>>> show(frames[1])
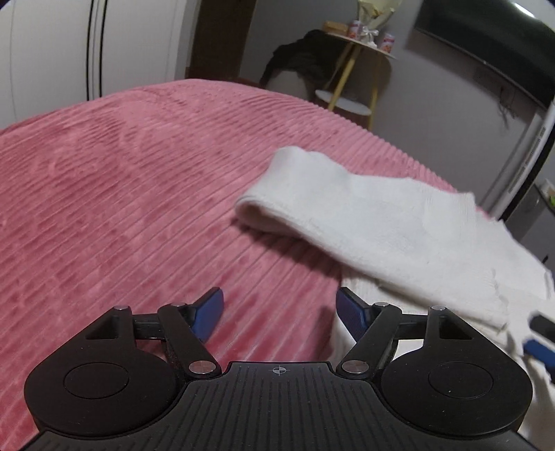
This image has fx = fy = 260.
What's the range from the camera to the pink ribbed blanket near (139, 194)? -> 207 millimeters.
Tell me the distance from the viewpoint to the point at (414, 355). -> 61 millimeters.
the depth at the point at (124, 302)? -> 139 millimeters.
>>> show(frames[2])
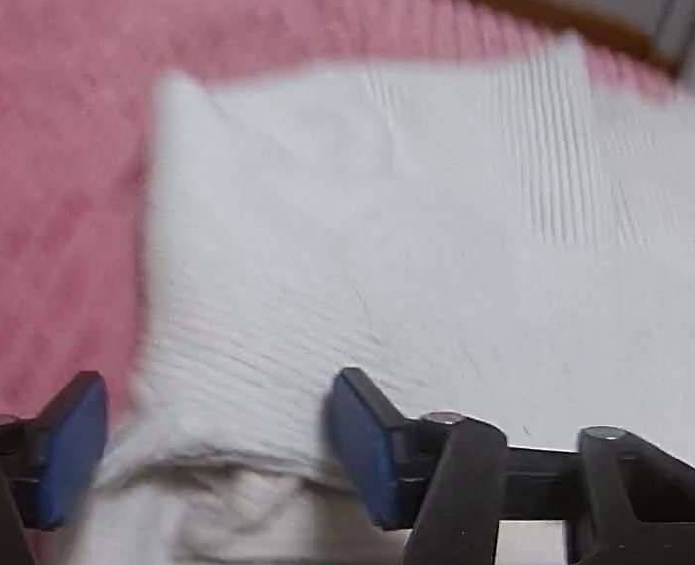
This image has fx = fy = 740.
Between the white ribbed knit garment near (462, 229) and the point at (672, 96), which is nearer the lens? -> The white ribbed knit garment near (462, 229).
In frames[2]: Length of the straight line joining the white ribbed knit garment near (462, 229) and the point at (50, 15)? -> 203 millimeters.
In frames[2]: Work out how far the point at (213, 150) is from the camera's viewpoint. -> 218 millimeters.
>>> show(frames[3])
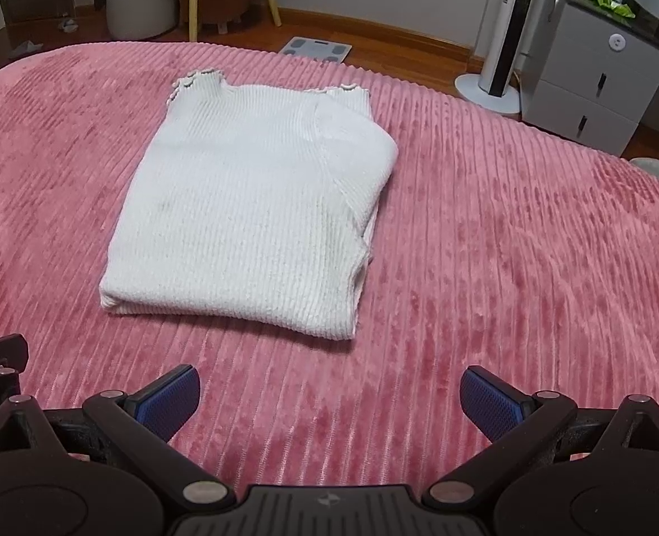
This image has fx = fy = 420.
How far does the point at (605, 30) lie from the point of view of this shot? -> 898 millimeters.
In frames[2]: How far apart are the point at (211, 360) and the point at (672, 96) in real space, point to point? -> 295 millimeters.
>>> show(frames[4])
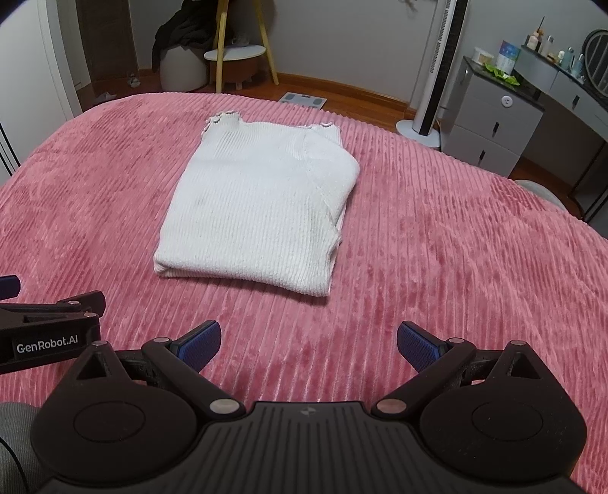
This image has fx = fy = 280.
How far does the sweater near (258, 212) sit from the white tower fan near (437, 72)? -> 1356 millimeters.
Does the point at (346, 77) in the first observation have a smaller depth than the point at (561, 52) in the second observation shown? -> No.
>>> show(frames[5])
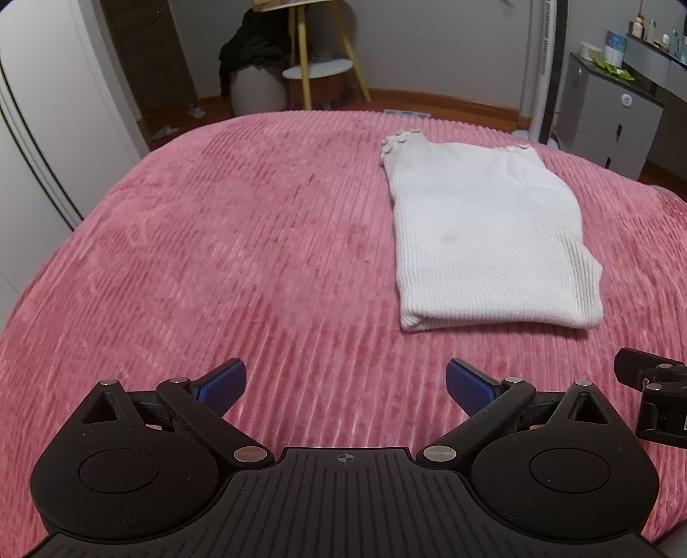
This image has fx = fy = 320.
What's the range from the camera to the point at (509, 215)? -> 285 millimeters.
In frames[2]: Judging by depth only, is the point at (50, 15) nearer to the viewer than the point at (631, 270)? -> No.
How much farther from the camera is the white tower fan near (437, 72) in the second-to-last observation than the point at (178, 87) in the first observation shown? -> 655 millimeters.
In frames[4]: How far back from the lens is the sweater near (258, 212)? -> 283 millimeters.
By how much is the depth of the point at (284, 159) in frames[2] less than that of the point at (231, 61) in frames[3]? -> 254 millimeters.
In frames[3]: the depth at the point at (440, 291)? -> 306 millimeters.
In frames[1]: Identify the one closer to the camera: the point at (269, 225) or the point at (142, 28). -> The point at (269, 225).
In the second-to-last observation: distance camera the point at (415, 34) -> 1157 millimeters.
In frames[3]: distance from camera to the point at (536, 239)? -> 344 millimeters.
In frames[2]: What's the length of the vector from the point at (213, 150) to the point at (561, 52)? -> 173 millimeters.
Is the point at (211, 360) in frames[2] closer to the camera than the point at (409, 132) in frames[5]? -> Yes.
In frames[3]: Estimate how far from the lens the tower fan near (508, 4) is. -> 1121 millimeters.
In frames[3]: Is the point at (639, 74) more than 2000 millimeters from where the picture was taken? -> No.
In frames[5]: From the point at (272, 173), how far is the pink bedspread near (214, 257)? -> 159 millimeters.
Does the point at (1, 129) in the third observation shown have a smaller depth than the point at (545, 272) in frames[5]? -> No.
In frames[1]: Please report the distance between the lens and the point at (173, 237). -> 185 millimeters.
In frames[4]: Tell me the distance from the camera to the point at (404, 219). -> 342 millimeters.
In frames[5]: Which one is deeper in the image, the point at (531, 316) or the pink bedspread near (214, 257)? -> The pink bedspread near (214, 257).
